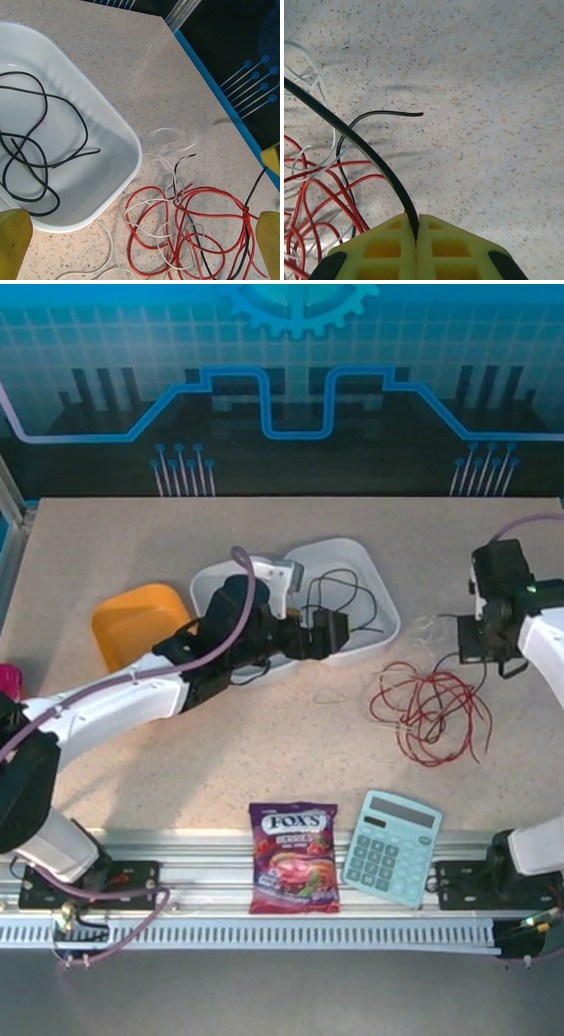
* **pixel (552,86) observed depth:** 24.3cm
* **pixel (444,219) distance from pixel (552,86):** 17.8cm
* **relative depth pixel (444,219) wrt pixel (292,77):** 3.4cm
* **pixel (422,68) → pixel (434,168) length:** 9.8cm
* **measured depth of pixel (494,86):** 23.3cm
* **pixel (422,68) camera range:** 22.0cm
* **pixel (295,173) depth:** 20.8cm
